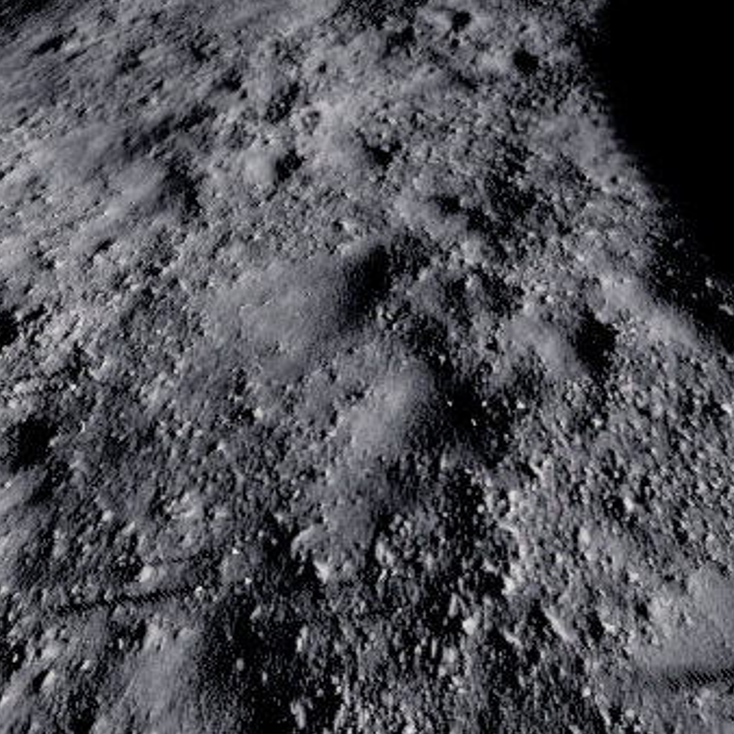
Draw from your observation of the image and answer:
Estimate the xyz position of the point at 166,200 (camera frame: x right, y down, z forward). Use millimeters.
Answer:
(-2098, -1769, 7233)

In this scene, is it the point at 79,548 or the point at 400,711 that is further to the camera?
the point at 79,548

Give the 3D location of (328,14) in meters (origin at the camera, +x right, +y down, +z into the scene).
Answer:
(-0.63, -5.86, 10.88)

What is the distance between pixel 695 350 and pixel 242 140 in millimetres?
5562

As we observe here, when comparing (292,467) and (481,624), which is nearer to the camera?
(481,624)

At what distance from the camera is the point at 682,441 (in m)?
4.50

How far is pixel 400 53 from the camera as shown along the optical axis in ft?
31.7

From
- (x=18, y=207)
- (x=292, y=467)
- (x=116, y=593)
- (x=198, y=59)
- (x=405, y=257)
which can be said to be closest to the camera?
(x=116, y=593)

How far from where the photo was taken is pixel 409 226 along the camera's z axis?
6.54 m

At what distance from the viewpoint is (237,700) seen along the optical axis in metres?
3.80

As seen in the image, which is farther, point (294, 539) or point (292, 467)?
point (292, 467)

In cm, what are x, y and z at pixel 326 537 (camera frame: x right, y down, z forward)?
(-23, 98, 433)

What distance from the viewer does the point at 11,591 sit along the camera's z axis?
14.5ft

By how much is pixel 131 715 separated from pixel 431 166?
5607 millimetres

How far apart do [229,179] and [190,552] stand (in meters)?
4.41

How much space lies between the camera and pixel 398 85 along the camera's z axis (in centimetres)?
890

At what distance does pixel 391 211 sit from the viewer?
6.77 meters

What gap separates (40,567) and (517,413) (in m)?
3.13

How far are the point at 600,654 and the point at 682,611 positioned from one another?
0.51 m

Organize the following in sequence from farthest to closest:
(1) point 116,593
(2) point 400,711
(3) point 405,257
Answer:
(3) point 405,257 → (1) point 116,593 → (2) point 400,711

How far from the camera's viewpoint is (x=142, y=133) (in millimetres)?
8368

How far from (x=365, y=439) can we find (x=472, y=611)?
131cm

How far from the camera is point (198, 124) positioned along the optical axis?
27.5ft
